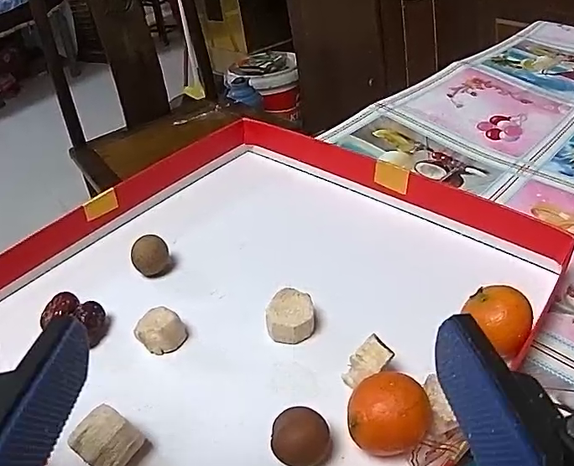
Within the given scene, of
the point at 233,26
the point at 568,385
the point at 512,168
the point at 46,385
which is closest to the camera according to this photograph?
the point at 46,385

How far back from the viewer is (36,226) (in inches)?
72.89

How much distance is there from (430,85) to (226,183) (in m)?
0.241

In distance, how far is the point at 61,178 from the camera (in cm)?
215.4

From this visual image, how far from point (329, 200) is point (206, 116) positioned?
943mm

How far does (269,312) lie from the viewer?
0.245 m

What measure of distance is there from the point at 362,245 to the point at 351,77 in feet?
4.802

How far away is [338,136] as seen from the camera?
1.359ft

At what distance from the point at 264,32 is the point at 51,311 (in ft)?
6.891

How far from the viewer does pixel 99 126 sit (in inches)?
102.81

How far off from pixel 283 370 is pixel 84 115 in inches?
115.70

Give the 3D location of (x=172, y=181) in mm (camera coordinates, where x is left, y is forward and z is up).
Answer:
(81, 361, 36)

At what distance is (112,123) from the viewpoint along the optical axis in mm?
2608

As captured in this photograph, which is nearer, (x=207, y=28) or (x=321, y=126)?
(x=321, y=126)

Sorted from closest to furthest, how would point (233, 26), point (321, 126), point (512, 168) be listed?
point (512, 168)
point (321, 126)
point (233, 26)

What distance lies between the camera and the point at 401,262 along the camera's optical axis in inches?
11.29

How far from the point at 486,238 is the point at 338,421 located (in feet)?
0.475

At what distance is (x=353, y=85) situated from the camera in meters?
1.666

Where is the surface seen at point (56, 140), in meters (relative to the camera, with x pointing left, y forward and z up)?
(1.237, 2.556, 0.484)

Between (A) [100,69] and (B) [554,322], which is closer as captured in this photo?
(B) [554,322]

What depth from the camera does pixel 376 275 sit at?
11.04 inches

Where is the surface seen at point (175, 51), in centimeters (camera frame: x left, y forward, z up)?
(75.2, 330.5, 122.9)

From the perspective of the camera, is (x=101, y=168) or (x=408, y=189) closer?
(x=408, y=189)
